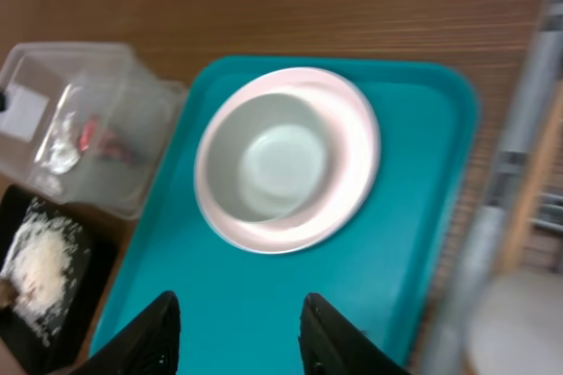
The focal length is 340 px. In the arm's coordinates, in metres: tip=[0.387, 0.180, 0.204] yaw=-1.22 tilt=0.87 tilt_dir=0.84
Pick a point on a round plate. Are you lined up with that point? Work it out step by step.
Round plate: at (279, 235)
Going straight down, the gripper lands at: (368, 299)
Gap right in the image ≈ -0.072 m
Gap up in the image ≈ 0.056 m
Image right, in the arm's axes = (cos(yaw), sin(yaw)) = (cos(-1.22), sin(-1.22)) = (0.344, -0.939)
Image up, in the arm's axes = (-sin(yaw), cos(yaw)) = (0.939, 0.344)
Move = gap right × image right + gap up × image up = -0.072 × (0.344, -0.939) + 0.056 × (0.939, 0.344) = (0.028, 0.087) m
Target = tip + move = (0.387, 0.180) + (0.028, 0.087) = (0.415, 0.267) m
Length of the move = √(0.028² + 0.087²) = 0.091 m
Lined up (within 0.02 m)? 0.091 ≥ 0.02, so no
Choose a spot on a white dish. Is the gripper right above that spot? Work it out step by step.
White dish: at (333, 140)
Going straight down, the gripper lands at: (368, 299)
Gap right in the image ≈ -0.016 m
Gap up in the image ≈ 0.142 m
Image right, in the arm's axes = (cos(yaw), sin(yaw)) = (cos(-1.22), sin(-1.22)) = (0.344, -0.939)
Image up, in the arm's axes = (-sin(yaw), cos(yaw)) = (0.939, 0.344)
Move = gap right × image right + gap up × image up = -0.016 × (0.344, -0.939) + 0.142 × (0.939, 0.344) = (0.128, 0.064) m
Target = tip + move = (0.387, 0.180) + (0.128, 0.064) = (0.515, 0.244) m
Length of the move = √(0.128² + 0.064²) = 0.143 m
Lined up (within 0.02 m)? 0.143 ≥ 0.02, so no
